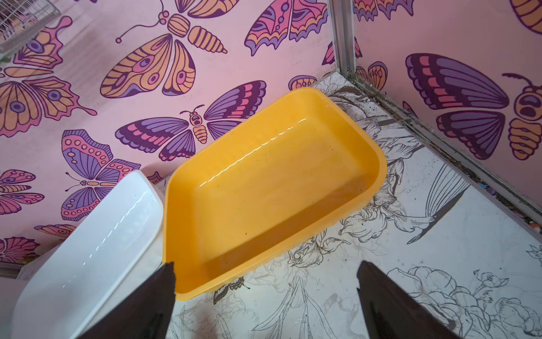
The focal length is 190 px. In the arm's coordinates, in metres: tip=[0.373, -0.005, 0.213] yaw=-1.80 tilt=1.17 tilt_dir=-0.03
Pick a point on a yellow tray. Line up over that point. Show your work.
Yellow tray: at (296, 167)
Going straight down, the gripper lands at: (332, 306)
Offset right in the picture ≈ -0.026 m
Offset up in the picture ≈ 0.204 m
Picture right, in the arm's axes = (cos(yaw), sin(yaw)) = (cos(-1.80), sin(-1.80)) = (-0.227, -0.974)
Picture up, in the arm's axes = (-sin(yaw), cos(yaw)) = (0.974, -0.227)
Move = offset right × picture right + offset up × picture up = -0.026 × (-0.227, -0.974) + 0.204 × (0.974, -0.227) = (0.205, -0.021) m
New position = tip + move = (0.373, -0.005) + (0.205, -0.021) = (0.578, -0.026) m
Length of the move = √(0.205² + (-0.021)²) = 0.206 m
Already lined up (within 0.02 m)? 0.206 ≥ 0.02, so no
